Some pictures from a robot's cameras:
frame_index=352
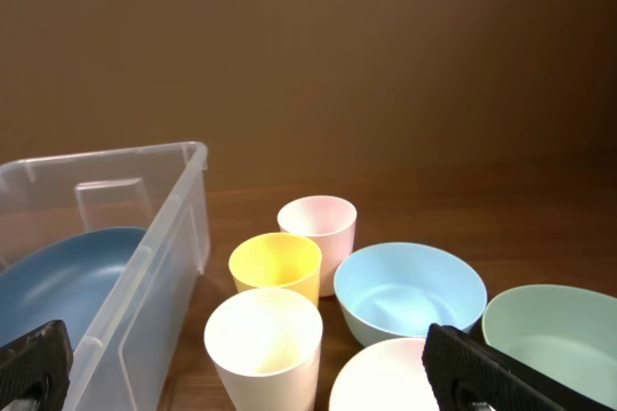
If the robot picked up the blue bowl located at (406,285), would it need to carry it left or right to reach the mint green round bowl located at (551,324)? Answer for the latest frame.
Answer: right
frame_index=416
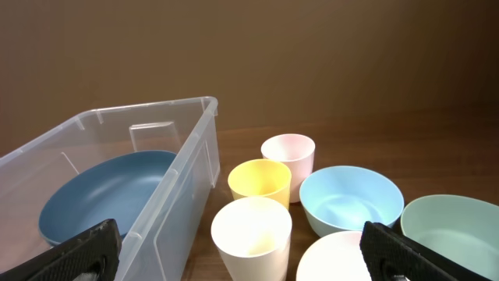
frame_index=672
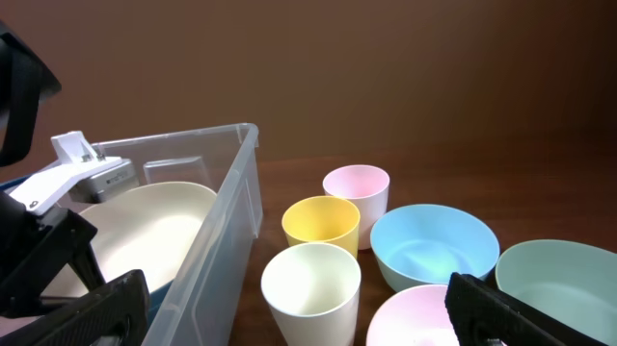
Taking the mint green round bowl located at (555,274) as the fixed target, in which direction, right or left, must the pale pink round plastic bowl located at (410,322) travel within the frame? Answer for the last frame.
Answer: right
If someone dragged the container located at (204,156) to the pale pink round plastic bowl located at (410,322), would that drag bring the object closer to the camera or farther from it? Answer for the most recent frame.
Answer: closer
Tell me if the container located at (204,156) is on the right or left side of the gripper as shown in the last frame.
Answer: left
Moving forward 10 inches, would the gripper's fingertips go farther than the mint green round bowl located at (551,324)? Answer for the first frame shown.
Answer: yes
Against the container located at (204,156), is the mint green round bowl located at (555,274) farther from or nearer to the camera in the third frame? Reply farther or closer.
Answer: closer
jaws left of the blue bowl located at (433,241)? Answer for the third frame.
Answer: yes
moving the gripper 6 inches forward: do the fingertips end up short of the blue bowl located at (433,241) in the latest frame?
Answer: yes
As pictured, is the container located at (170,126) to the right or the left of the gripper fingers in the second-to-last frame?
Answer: left
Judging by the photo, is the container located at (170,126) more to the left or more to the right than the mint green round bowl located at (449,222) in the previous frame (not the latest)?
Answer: left
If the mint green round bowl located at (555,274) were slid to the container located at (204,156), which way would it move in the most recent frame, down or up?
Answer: up
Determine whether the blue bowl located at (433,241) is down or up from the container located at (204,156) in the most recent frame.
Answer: down
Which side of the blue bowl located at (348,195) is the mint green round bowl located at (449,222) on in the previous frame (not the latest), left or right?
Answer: right
